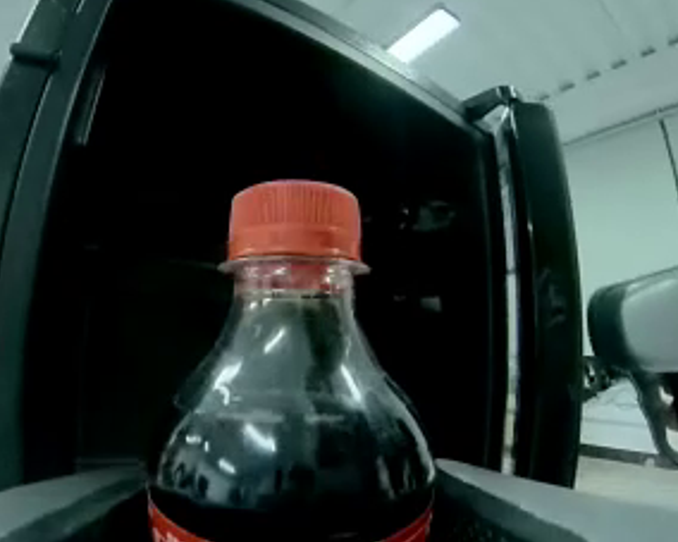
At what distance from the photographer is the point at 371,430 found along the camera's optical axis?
0.258 feet

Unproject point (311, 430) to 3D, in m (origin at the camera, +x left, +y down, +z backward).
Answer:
(0.005, 0.035, -0.074)

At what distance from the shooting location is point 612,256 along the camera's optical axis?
245.6 centimetres

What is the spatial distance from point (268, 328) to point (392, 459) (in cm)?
4.3

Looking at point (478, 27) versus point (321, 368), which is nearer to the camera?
point (321, 368)

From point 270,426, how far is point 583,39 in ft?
10.02

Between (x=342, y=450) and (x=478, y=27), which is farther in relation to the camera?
(x=478, y=27)

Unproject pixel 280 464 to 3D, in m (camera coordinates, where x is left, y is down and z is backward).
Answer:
(0.012, 0.041, -0.070)

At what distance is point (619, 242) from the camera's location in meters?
2.42

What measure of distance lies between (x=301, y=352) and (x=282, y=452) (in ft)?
0.08

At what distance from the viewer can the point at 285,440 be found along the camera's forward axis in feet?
0.24

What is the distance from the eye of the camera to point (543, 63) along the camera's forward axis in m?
2.31

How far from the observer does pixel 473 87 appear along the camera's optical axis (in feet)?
8.76

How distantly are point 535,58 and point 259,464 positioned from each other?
3.08 meters

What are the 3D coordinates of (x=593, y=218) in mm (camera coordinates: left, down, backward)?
(-2019, -417, -2603)

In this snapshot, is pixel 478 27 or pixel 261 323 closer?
pixel 261 323

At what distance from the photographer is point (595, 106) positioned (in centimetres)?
244.3

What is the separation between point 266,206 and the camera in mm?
85

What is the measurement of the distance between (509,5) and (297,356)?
2.64 meters

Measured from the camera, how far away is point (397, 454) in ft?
0.27
